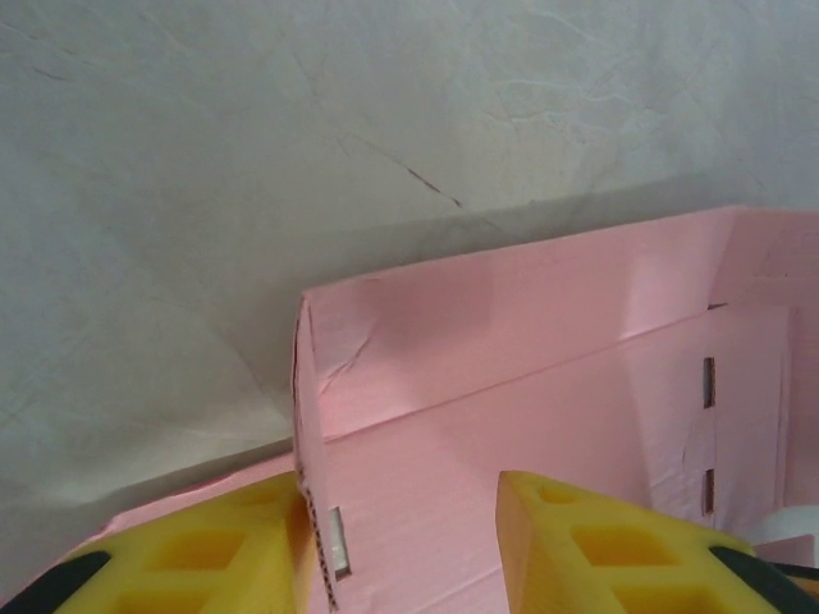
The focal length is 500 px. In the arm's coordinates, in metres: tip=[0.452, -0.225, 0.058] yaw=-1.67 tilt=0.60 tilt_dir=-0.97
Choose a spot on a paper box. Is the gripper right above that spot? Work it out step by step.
Paper box: pixel (635, 363)
Where the gripper would land: (342, 444)
Offset right in the image ≈ 0.102 m
Offset up in the image ≈ 0.010 m
Image right, in the arm's axes = (cos(yaw), sin(yaw)) = (cos(-1.67), sin(-1.67)) = (-0.099, -0.995)
Image up, in the arm's axes = (-sin(yaw), cos(yaw)) = (0.995, -0.099)
Move = offset right * image right + offset up * image up = 0.102 * (-0.099, -0.995) + 0.010 * (0.995, -0.099) = (0.000, -0.102) m
New position = tip + move = (0.452, -0.225) + (0.000, -0.102) = (0.452, -0.327) m
Distance to move = sqrt(0.000^2 + (-0.102)^2) = 0.102 m
Lined up (within 0.02 m)? 0.102 >= 0.02, so no
